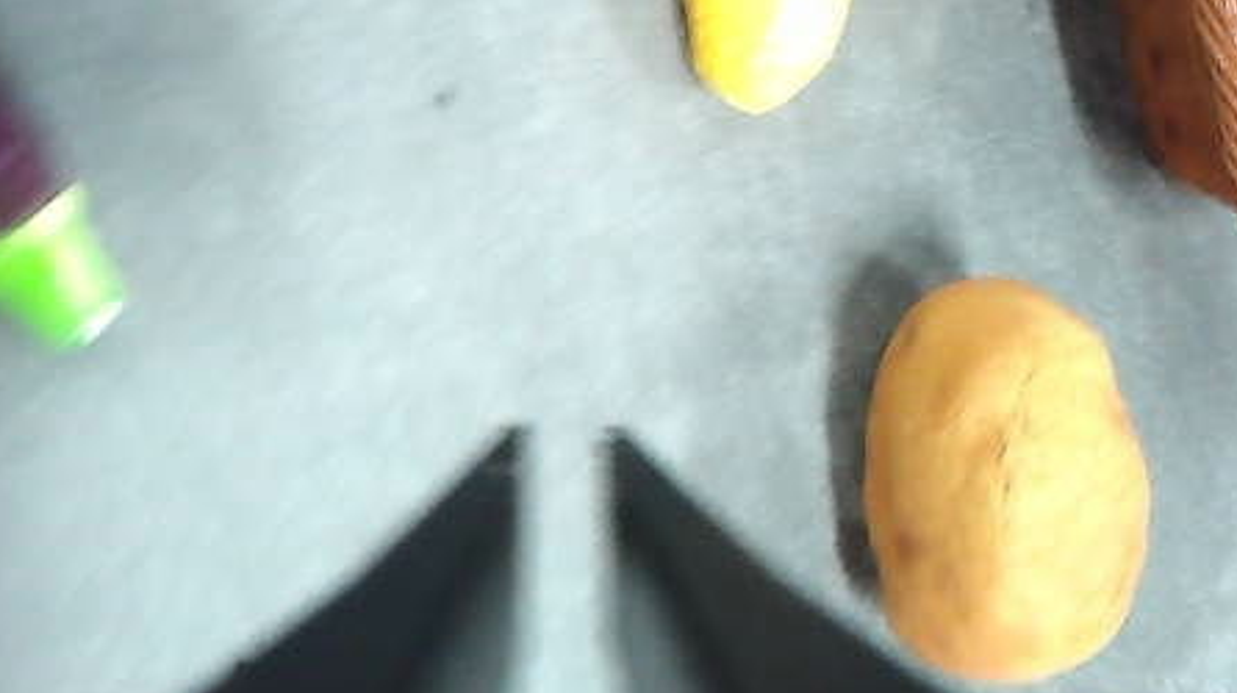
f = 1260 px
- I'm curious how long the potato at (1002, 455) is. Report lengths in m. Tell me briefly.
- I'd say 0.089 meters.
- I need the width of the potato at (1002, 455). Report lengths in m. Tell me briefly.
- The potato at (1002, 455): about 0.061 meters.
